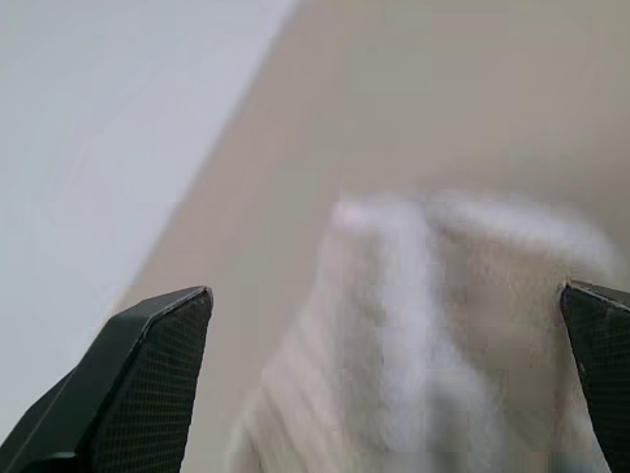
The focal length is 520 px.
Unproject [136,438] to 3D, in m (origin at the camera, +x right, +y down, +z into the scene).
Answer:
(-0.023, 0.026, 0.066)

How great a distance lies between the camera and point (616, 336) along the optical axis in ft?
0.264

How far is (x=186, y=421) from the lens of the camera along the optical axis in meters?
0.087

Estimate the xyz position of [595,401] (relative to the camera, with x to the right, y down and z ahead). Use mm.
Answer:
(49, 29, 86)

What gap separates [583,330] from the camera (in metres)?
0.091

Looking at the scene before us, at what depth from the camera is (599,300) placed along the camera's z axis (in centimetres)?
8.7

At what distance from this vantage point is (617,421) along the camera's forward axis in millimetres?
79

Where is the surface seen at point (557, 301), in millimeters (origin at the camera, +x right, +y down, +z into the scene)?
(50, 13, 102)

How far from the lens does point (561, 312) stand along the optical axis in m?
0.102

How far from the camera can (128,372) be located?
6.6cm

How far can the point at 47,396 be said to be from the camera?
0.209 feet

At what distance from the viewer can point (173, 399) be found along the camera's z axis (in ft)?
0.264
